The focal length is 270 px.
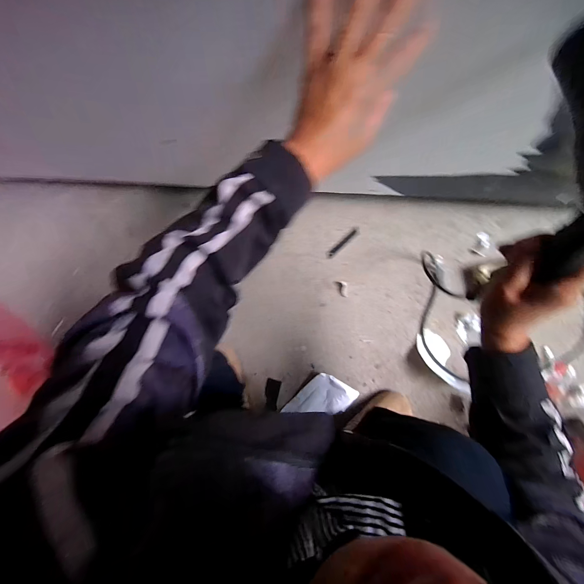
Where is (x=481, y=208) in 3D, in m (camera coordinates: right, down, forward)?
(0.441, -0.195, 0.639)

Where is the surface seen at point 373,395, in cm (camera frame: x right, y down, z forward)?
(18.8, 23.9, 63.4)

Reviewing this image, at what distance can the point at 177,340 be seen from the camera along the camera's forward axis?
0.751 feet

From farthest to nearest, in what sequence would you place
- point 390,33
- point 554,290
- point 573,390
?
point 573,390 → point 554,290 → point 390,33

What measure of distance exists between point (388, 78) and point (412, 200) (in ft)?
1.44

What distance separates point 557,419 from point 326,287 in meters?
0.45

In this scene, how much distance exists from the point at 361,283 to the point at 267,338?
0.865 ft

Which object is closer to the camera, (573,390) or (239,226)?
(239,226)

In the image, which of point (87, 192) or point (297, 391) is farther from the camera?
point (87, 192)

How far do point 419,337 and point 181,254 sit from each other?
0.56m

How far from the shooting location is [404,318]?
64.2 centimetres

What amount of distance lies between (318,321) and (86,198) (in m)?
0.70

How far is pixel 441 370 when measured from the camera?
0.59m

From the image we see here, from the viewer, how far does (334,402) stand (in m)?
0.64

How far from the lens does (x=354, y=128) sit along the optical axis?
281mm

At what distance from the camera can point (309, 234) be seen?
668mm

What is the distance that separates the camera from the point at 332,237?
673 mm

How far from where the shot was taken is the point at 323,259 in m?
0.67

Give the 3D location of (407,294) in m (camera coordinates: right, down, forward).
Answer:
(0.273, 0.007, 0.648)

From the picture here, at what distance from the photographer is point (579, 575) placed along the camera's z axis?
0.18m

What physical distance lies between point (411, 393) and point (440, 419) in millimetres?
75

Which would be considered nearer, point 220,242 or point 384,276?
point 220,242

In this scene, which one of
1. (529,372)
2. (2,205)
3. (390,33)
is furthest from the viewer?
(2,205)
